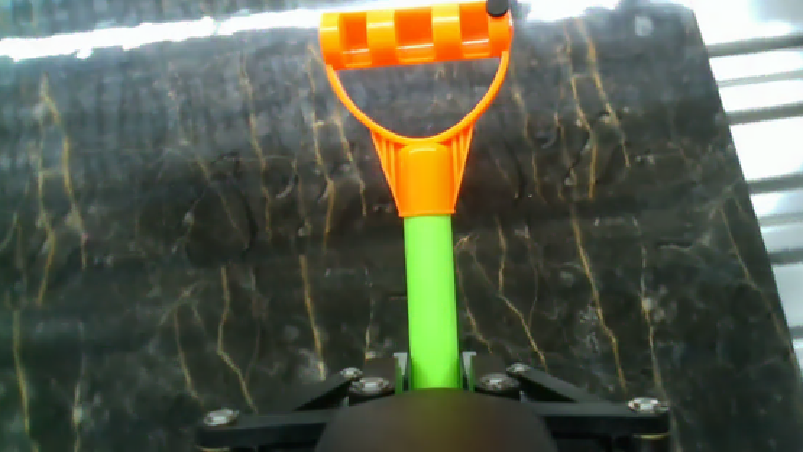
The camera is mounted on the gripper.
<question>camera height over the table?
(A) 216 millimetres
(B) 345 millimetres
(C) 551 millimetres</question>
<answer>(B)</answer>
